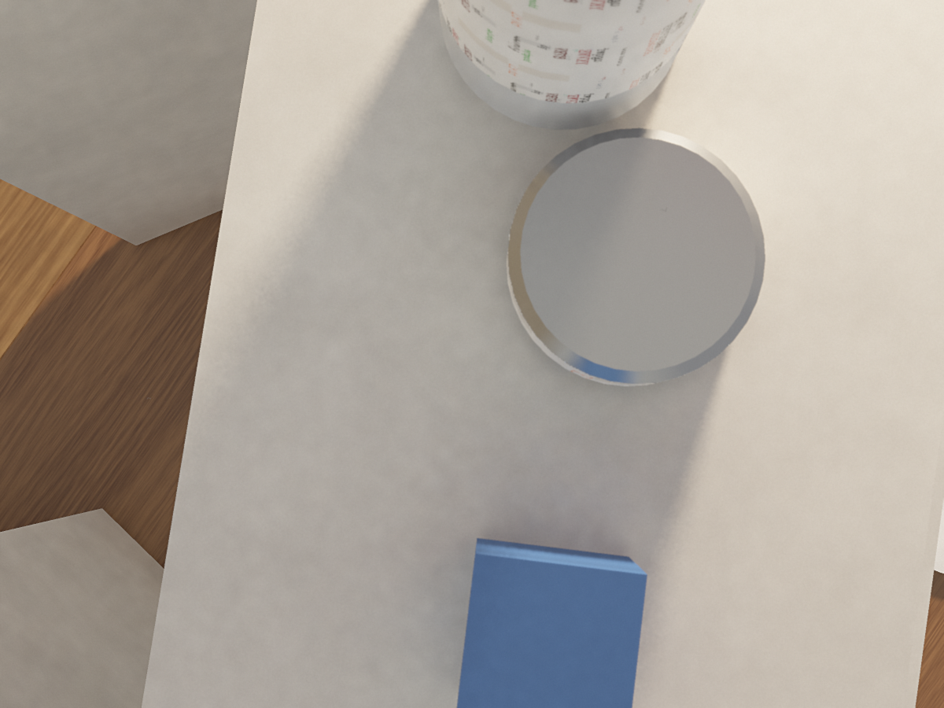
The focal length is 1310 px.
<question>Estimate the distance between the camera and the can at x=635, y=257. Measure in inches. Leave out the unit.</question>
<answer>16.9</answer>
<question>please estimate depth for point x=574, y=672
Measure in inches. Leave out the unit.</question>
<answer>15.9</answer>
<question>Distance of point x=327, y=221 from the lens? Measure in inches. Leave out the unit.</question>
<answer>18.4</answer>
